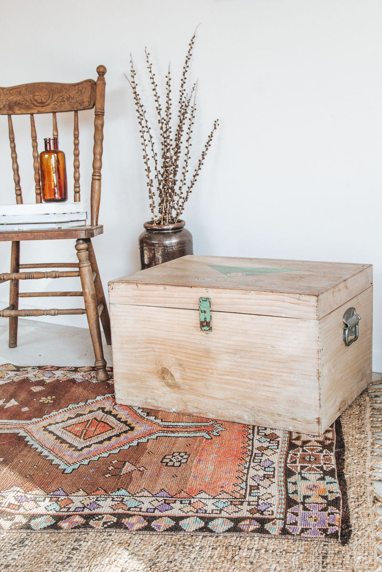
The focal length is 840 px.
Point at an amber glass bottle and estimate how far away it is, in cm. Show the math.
Location: (53, 172)
Endpoints: (50, 138), (55, 202)
Size in pixels = sqrt((55 - 50)^2 + (202 - 138)^2) = 64 px
True size: about 20.7 cm
Distance from the camera = focal length * true size / size in pixels = 840 * 20.7 / 64 = 271.7 cm
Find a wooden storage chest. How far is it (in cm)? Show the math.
Location: (244, 338)
Endpoints: (113, 335), (370, 342)
Size in pixels = sqrt((370 - 113)^2 + (342 - 335)^2) = 257 px
True size: about 66.8 cm
Distance from the camera = focal length * true size / size in pixels = 840 * 66.8 / 257 = 218.3 cm
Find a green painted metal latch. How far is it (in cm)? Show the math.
Location: (205, 314)
Endpoints: (204, 298), (206, 331)
Size in pixels = sqrt((206 - 204)^2 + (331 - 298)^2) = 33 px
True size: about 8.6 cm
Distance from the camera = focal length * true size / size in pixels = 840 * 8.6 / 33 = 218.9 cm
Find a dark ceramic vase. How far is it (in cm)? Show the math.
Location: (164, 243)
Endpoints: (139, 252), (191, 233)
Size in pixels = sqrt((191 - 139)^2 + (252 - 233)^2) = 55 px
True size: about 17.8 cm
Distance from the camera = focal length * true size / size in pixels = 840 * 17.8 / 55 = 271.9 cm
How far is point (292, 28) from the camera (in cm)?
252.4
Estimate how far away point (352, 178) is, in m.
2.51
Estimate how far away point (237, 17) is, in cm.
262.0
